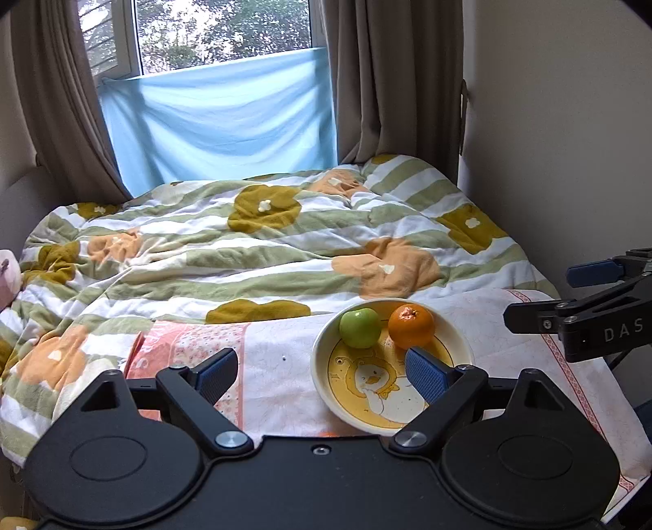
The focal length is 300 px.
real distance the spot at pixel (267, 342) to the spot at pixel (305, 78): 1332 millimeters
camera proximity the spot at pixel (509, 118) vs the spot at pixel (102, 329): the spot at pixel (102, 329)
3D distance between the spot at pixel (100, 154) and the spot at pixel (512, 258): 1747 millimeters
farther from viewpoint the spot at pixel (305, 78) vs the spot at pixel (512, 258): the spot at pixel (305, 78)
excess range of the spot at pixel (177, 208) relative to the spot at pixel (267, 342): 692 millimeters
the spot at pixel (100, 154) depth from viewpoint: 1098 millimeters
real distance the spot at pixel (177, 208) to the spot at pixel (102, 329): 598 millimeters
